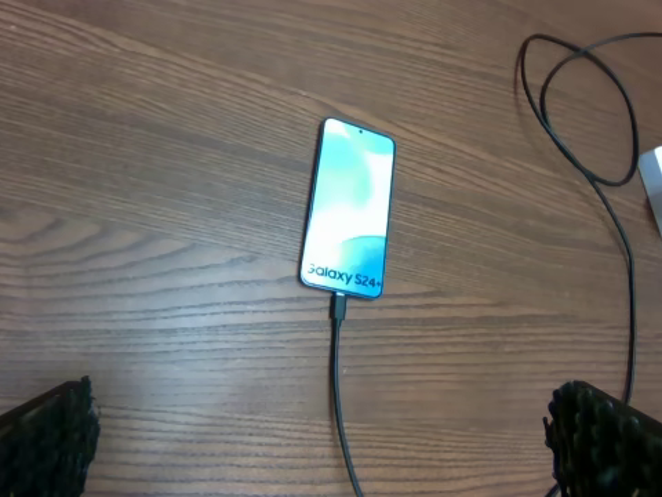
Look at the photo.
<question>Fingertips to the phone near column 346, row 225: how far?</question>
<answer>29.9cm</answer>
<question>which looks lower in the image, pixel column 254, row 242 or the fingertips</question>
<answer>the fingertips</answer>
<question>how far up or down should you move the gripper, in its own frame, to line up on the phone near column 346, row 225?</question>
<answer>down by 8.0cm</answer>
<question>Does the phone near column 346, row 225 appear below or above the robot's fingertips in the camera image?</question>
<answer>above</answer>
